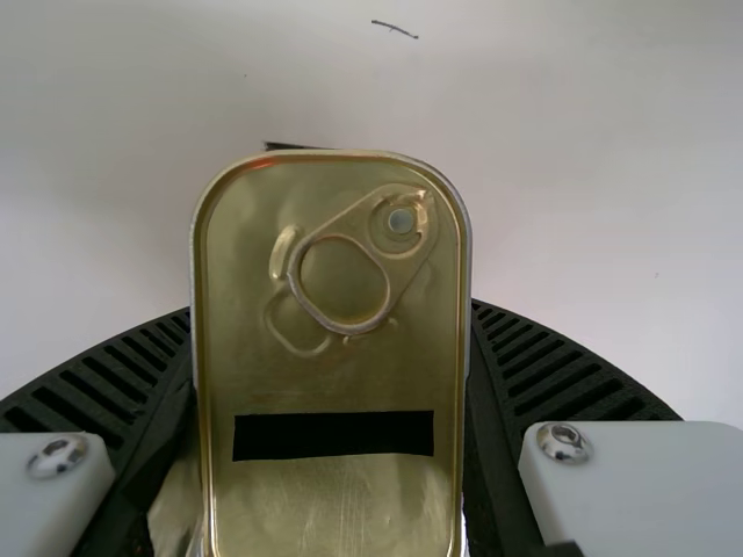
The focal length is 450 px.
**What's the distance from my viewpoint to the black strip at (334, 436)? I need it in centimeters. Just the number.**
9.3

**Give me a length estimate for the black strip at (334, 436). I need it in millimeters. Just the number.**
41

